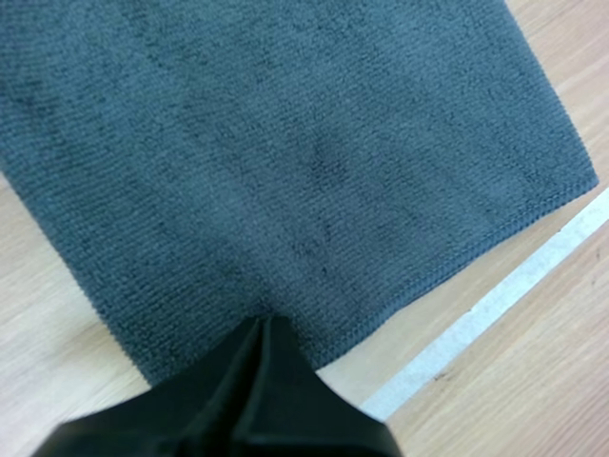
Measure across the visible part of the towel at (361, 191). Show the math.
Actual size ≈ 20.6 cm
Endpoints: (15, 191), (587, 191)
Size in pixels = 587 - 15 = 572 px
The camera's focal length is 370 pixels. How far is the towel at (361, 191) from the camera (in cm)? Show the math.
Distance = focal length × actual size / size in pixels = 370 × 20.6 / 572 = 13.3 cm
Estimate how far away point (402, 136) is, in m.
0.134
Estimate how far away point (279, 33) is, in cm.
12.9
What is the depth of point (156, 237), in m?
0.117
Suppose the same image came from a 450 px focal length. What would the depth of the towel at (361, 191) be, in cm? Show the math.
Distance = focal length × actual size / size in pixels = 450 × 20.6 / 572 = 16.2 cm
